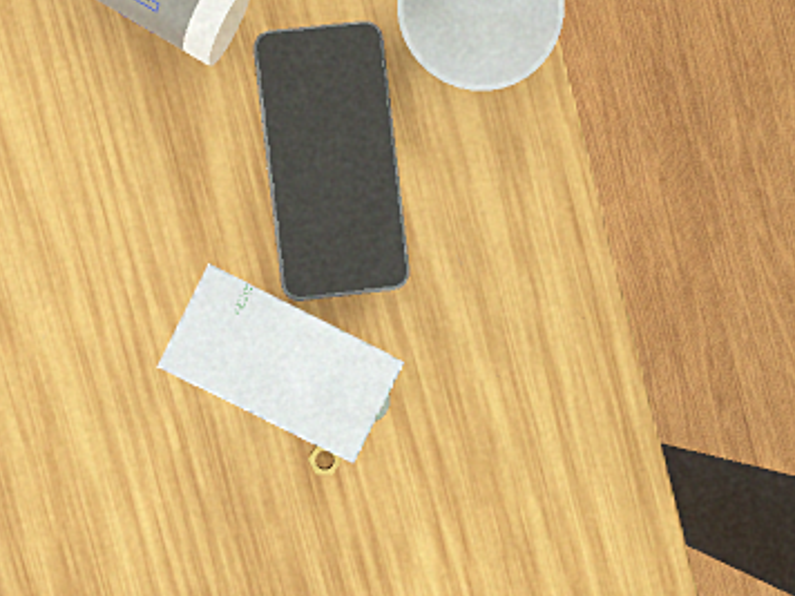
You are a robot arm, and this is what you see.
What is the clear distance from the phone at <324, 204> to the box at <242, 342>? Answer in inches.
0.5 in
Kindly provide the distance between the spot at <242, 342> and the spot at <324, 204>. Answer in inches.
8.1 in
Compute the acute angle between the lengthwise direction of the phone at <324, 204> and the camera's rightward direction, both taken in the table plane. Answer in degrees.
83°
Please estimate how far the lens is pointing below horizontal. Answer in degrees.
82°
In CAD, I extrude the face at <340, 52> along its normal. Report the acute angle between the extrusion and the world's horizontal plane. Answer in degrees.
90°
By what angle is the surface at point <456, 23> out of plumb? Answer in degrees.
90°
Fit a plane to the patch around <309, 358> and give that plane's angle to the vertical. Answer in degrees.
90°
